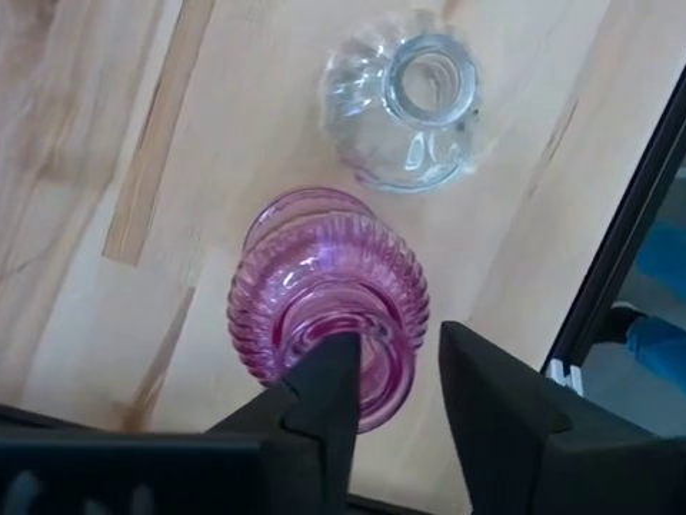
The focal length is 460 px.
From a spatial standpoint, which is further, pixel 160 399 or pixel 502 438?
pixel 160 399

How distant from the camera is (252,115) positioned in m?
0.21

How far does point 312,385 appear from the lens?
7.2 cm

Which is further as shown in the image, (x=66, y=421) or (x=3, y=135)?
(x=66, y=421)

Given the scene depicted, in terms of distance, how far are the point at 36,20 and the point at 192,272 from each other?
11.9cm

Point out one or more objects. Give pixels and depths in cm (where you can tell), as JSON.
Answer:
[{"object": "ribbed pink vase", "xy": [329, 303], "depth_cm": 11.7}, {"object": "small clear vase", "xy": [402, 95]}]

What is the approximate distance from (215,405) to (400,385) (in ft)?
0.49

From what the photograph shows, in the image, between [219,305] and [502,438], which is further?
[219,305]

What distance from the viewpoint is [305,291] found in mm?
119

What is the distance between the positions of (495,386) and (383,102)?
10.7cm

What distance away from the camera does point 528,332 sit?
0.801 feet

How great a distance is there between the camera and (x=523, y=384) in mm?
72

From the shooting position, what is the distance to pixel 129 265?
0.21 m

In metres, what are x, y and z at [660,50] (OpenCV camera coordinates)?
(0.157, -0.102, 0.220)

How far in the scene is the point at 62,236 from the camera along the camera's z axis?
20.9 centimetres

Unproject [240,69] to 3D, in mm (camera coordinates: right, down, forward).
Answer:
(-44, -81, 203)

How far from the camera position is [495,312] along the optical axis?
239 mm

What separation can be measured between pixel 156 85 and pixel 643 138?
0.23m
